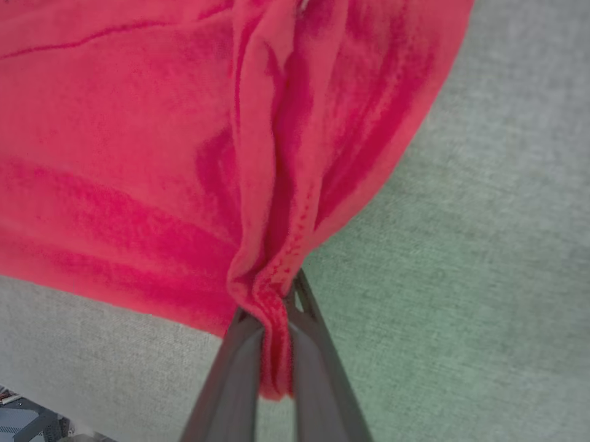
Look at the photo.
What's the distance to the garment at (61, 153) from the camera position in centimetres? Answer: 9.8 cm.
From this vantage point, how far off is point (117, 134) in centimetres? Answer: 9.6 cm.
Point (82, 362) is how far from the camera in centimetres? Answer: 13.1 cm.
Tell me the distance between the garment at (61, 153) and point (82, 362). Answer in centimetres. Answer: 9.8 cm.
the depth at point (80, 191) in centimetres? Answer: 10.3 cm.
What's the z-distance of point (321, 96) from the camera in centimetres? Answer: 8.3 cm.
